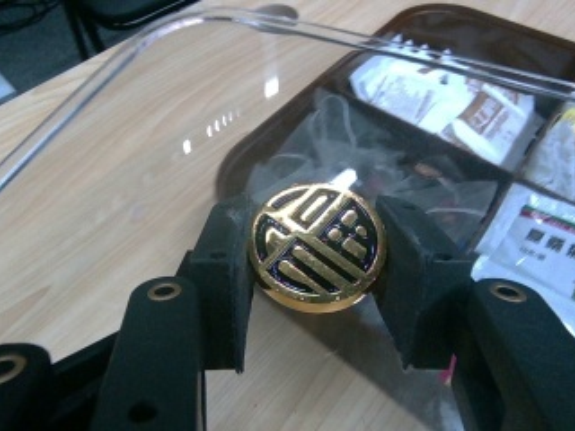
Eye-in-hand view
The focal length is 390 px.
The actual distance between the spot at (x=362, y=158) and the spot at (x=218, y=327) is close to 17.1 centimeters.
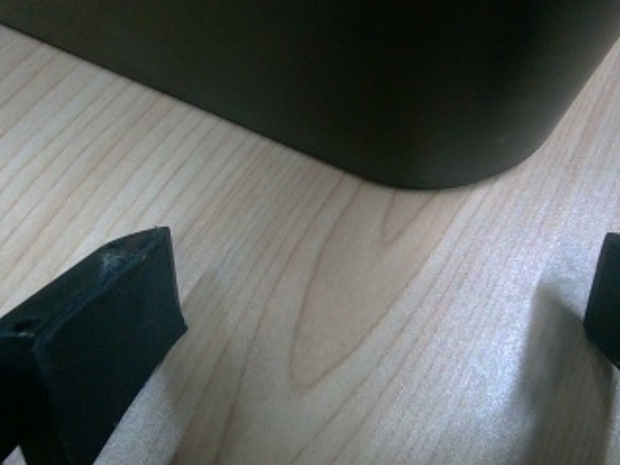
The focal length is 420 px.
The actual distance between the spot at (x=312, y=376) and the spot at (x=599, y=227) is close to 8.0 centimeters.
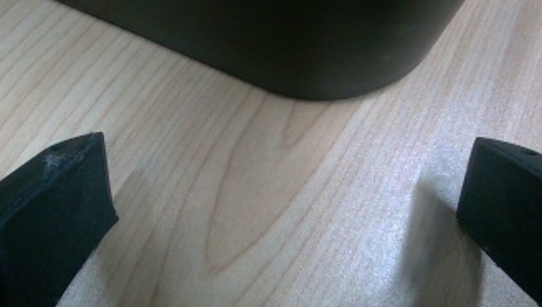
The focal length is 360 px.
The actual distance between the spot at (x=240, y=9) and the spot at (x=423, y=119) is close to 6.4 centimeters.
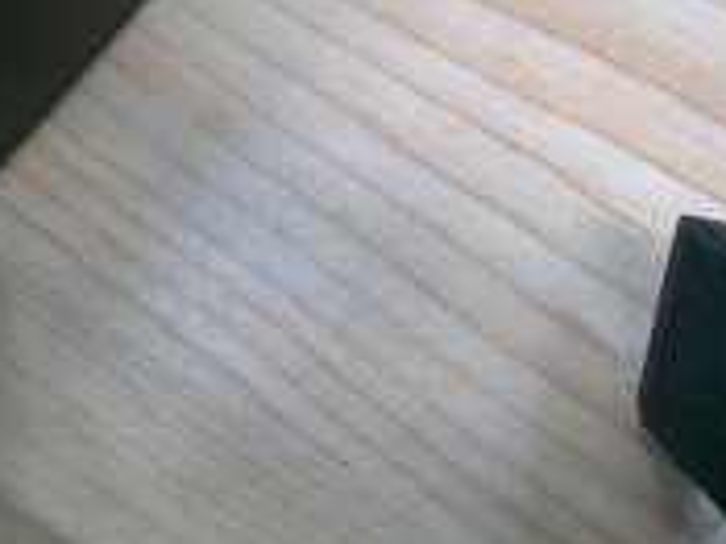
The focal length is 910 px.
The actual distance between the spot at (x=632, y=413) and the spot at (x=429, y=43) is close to 5.5 centimeters.
